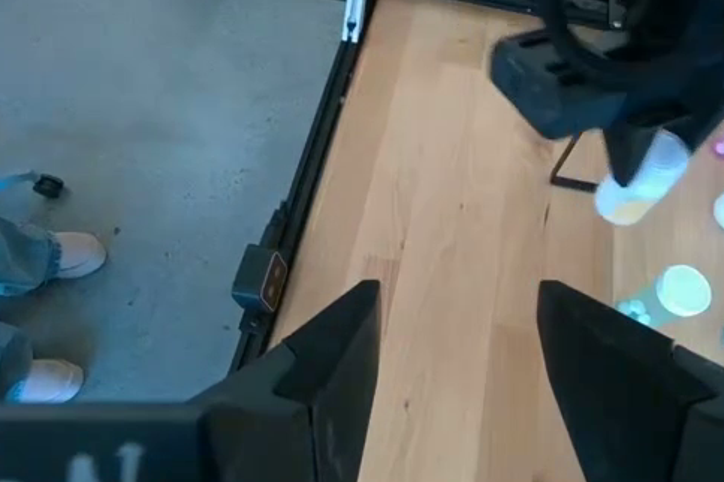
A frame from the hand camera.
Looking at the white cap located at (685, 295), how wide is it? 2.8 cm, roughly.
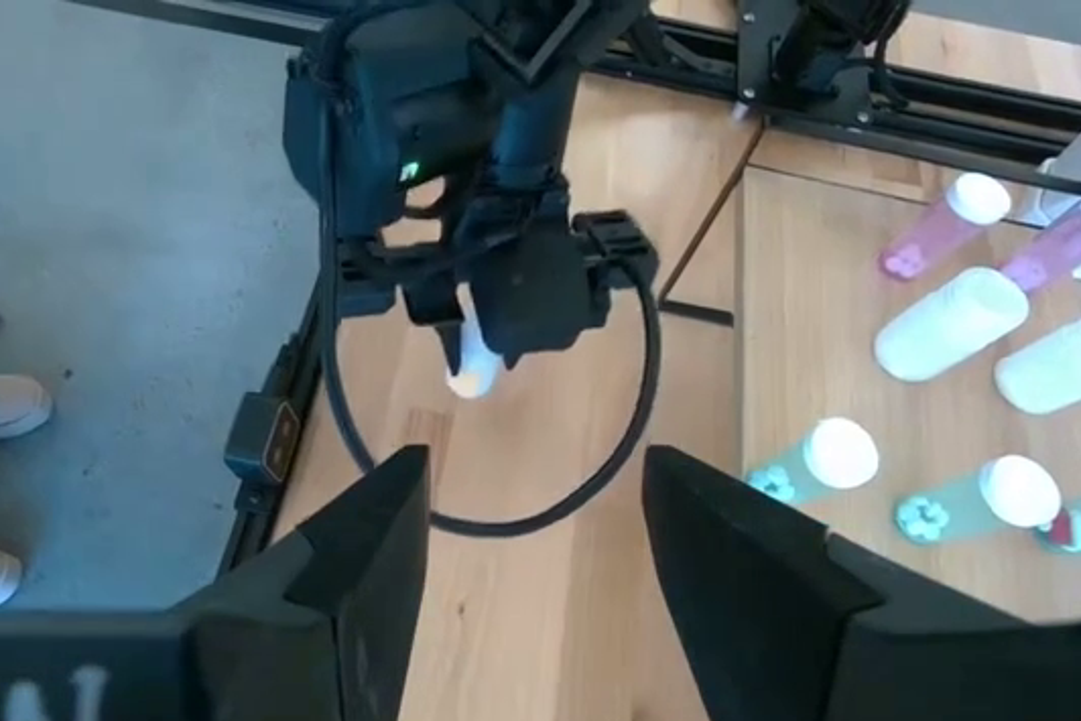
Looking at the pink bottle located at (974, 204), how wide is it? 2.5 cm, roughly.
